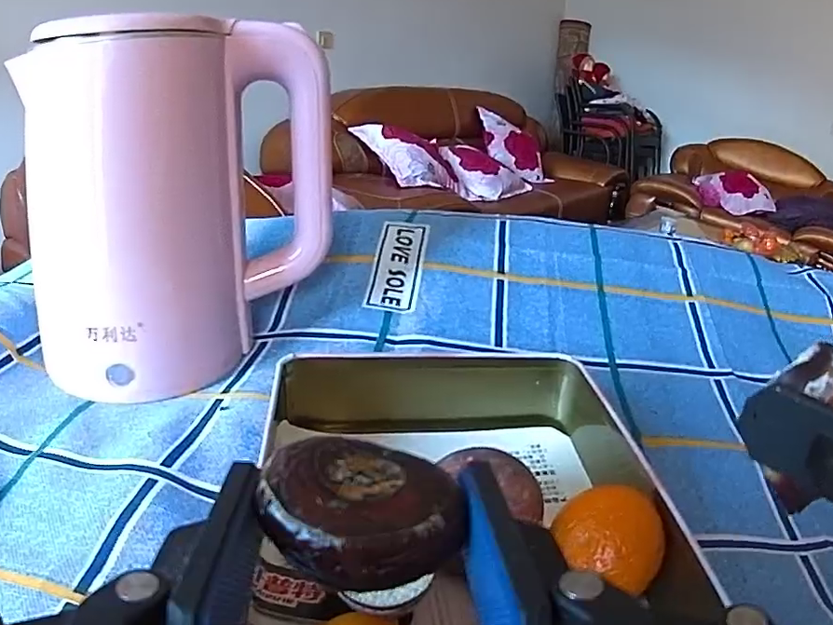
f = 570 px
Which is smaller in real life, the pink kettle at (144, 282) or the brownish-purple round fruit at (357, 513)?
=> The brownish-purple round fruit
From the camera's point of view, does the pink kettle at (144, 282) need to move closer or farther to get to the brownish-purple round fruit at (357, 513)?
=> Closer
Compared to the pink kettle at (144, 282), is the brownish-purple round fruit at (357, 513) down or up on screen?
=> Down
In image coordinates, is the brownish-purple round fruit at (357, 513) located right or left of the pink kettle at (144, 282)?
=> Right
